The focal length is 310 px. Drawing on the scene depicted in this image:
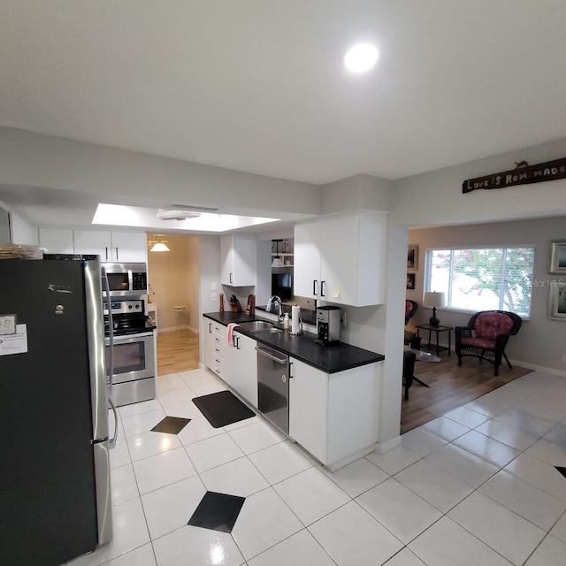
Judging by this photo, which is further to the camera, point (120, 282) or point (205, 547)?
point (120, 282)

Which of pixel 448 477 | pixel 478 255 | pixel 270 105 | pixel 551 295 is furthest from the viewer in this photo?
pixel 478 255

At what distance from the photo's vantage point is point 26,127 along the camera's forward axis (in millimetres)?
1640

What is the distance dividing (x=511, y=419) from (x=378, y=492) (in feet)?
7.08

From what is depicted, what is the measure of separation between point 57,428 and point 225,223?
298cm

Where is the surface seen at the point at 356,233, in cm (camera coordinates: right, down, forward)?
(62, -42, 262)

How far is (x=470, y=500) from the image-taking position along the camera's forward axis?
230 cm

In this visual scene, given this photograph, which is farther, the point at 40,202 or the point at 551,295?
the point at 551,295

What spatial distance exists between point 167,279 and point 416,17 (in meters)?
7.00

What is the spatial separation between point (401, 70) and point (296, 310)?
2627 mm

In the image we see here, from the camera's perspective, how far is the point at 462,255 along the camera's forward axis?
6152 millimetres

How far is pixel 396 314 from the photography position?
283 centimetres

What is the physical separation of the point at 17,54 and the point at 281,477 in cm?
291

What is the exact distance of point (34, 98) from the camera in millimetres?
1338

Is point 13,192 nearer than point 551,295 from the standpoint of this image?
Yes

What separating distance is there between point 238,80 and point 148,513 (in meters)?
2.68

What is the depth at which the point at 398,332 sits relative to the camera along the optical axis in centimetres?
287

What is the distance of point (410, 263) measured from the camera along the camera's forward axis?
6758 millimetres

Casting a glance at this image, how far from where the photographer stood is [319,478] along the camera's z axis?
2.52 m

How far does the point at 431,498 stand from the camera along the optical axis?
2.31 meters

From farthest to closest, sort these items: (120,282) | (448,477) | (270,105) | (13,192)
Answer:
(120,282), (448,477), (13,192), (270,105)

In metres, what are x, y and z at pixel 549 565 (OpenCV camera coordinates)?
(1.55, 1.64, 1.82)

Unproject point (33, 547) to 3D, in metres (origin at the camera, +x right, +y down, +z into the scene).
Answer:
(-1.39, 1.48, 1.74)
